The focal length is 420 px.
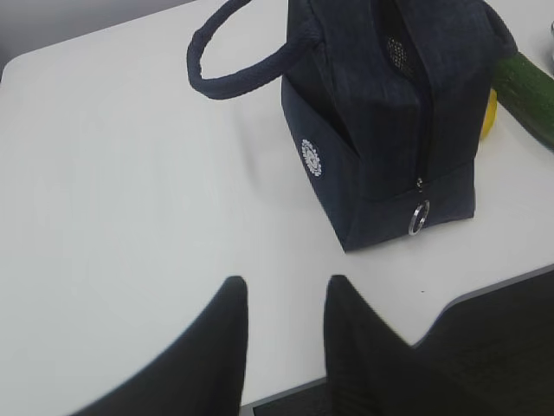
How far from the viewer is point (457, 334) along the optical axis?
33.4cm

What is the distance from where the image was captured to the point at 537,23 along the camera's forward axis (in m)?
0.522

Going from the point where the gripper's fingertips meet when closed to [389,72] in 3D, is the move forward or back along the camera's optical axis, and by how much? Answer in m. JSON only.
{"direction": "forward", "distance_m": 0.152}

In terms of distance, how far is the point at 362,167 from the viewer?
0.980ft

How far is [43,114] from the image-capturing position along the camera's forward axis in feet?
1.979

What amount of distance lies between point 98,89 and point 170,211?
0.895 ft

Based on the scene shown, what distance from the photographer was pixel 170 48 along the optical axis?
0.645m

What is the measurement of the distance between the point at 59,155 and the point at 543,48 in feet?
1.960

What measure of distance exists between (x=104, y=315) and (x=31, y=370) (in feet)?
0.240

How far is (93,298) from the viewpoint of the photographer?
16.13 inches

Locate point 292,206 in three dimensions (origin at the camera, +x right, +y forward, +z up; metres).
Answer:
(0.015, 0.430, -0.013)

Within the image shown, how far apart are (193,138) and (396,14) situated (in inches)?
11.79

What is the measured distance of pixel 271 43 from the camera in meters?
0.603

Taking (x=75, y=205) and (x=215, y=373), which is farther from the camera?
(x=75, y=205)

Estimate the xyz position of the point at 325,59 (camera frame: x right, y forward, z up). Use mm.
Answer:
(31, 272, 85)

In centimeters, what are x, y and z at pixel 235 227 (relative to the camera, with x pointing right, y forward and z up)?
(-4.3, 42.9, -3.4)

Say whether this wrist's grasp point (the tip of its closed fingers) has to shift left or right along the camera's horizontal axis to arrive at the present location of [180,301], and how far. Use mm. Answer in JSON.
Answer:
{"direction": "left", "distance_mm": 91}

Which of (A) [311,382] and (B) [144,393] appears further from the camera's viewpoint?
(A) [311,382]

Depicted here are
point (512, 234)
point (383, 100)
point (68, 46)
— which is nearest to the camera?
point (383, 100)

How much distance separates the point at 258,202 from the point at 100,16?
1.586 feet

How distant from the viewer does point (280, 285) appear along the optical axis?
1.253 feet

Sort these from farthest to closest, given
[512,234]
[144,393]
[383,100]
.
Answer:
1. [512,234]
2. [383,100]
3. [144,393]

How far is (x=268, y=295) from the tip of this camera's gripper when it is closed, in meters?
0.264

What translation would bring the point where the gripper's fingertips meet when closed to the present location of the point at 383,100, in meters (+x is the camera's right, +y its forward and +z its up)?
(0.064, 0.146, 0.090)

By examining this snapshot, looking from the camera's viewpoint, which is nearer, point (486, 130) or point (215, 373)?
point (215, 373)

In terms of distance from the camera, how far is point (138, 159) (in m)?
0.513

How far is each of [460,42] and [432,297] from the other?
7.78 inches
